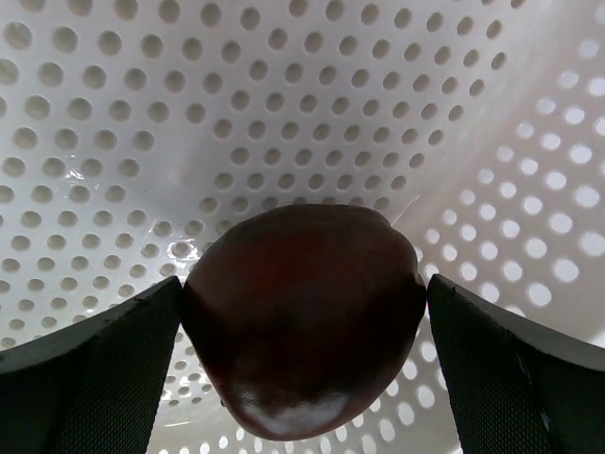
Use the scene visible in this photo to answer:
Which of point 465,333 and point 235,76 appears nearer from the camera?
point 465,333

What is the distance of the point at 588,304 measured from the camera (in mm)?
123

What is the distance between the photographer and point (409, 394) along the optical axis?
160mm

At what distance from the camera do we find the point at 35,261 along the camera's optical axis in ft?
0.512

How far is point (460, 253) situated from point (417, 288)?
31mm

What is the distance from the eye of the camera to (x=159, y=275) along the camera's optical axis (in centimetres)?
17.2

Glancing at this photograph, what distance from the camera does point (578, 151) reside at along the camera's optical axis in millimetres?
136

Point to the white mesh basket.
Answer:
(284, 85)

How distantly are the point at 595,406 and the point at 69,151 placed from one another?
0.155m

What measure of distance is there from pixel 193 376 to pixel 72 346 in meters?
0.140

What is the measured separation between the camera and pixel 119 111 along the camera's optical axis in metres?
0.133

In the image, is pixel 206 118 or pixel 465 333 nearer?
pixel 465 333

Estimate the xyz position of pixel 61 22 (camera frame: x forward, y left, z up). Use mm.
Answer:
(117, 69, 59)

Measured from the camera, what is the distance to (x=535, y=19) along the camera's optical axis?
0.145 metres

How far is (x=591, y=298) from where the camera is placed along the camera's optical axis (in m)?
0.123

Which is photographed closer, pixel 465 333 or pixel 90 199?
pixel 465 333

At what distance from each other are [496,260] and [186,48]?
0.130 m

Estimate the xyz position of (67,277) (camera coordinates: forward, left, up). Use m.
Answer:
(0.163, 0.095, -0.020)
